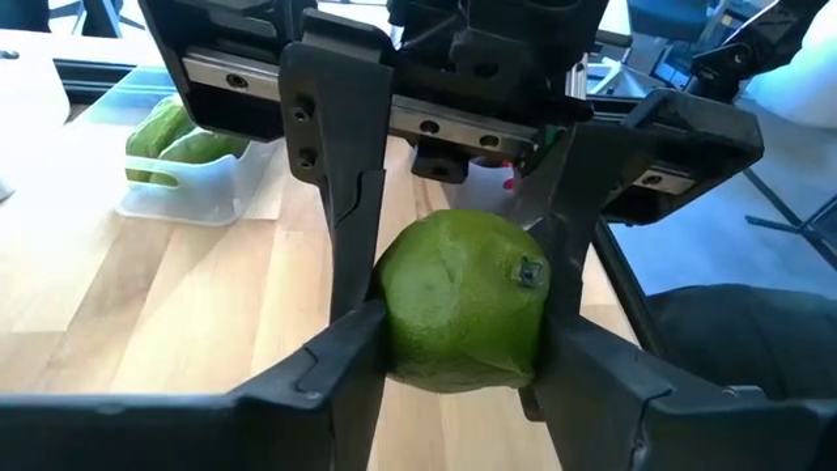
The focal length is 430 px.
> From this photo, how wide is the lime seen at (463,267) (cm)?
3.6
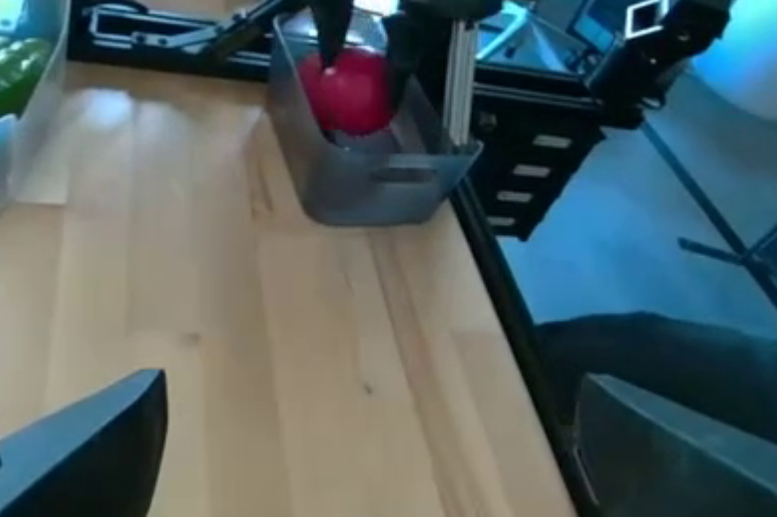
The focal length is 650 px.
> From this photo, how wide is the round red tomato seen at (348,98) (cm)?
6.3
